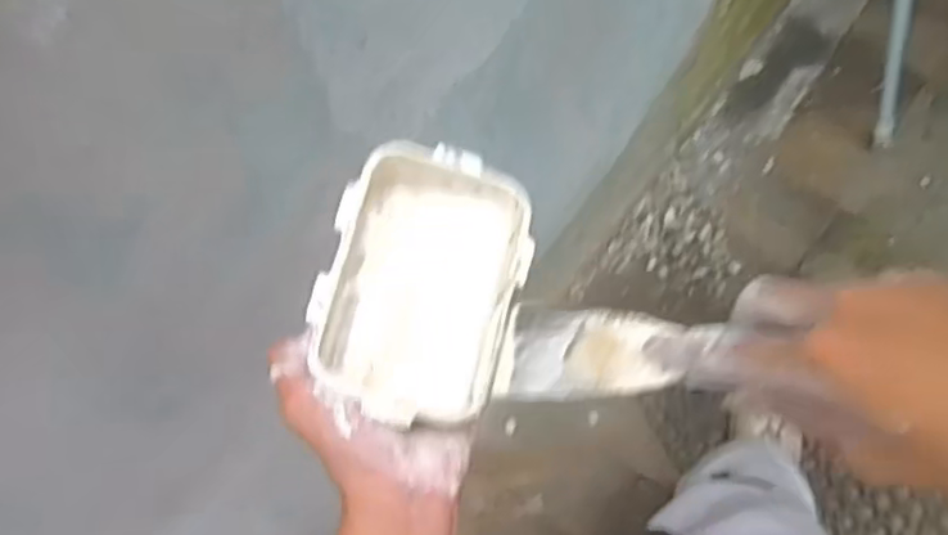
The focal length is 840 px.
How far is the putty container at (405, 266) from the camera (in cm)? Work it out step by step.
Endpoints: (459, 149), (378, 422)
Actual span ≈ 15.6 cm
Apparent span = √((459 − 378)² + (422 − 149)²) = 285 px
Distance = focal length × actual span / apparent span = 840 × 15.6 / 285 = 46.0 cm
